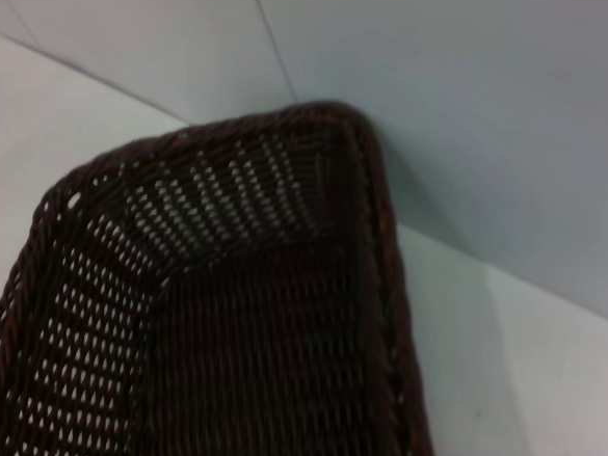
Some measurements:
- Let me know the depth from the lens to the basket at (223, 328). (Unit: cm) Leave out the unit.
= 38.8
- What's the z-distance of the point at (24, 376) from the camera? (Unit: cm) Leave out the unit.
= 32.8
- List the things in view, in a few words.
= A dark woven basket, a pale surface, and plain whitish-grey panels
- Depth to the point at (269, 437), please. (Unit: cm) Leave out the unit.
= 34.1
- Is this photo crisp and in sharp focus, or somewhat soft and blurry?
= It is somewhat soft and blurry.
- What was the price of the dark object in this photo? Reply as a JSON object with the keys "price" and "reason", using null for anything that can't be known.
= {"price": null, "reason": "The photo doesn't show what it cost, so I can't tell."}
